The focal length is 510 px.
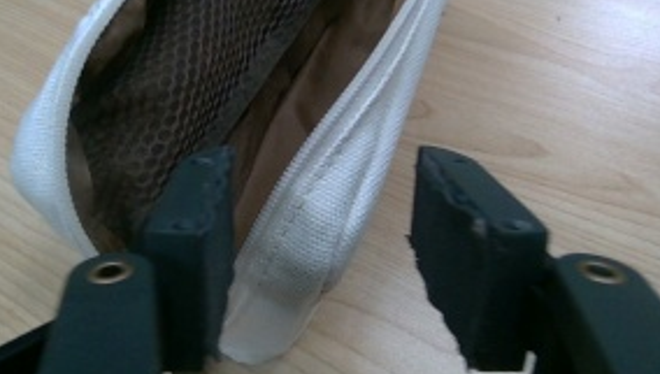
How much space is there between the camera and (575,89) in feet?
0.777

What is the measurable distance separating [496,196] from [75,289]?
63mm

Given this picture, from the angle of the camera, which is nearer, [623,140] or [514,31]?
[623,140]

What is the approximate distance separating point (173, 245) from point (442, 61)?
0.206 meters

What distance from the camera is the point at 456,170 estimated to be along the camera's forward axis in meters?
0.092

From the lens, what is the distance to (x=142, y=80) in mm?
127

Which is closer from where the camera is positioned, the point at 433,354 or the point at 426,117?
the point at 433,354

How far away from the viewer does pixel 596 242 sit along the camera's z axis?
7.91 inches

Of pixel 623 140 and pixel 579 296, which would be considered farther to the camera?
pixel 623 140

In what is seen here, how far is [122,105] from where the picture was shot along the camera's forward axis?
11.5 cm

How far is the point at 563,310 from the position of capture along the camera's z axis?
69 mm

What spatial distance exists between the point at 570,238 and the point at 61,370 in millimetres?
191

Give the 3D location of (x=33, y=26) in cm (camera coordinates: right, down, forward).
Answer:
(-17.0, -9.2, 27.0)

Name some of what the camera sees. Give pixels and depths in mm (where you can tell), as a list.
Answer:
- white zippered wall (338,191): 87 mm
- pouch (256,98)

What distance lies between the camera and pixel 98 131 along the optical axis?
11.1 centimetres

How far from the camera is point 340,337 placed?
185 mm

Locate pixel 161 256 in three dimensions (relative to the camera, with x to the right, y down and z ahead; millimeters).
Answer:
(-24, 10, 70)

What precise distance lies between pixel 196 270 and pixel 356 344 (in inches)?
4.88
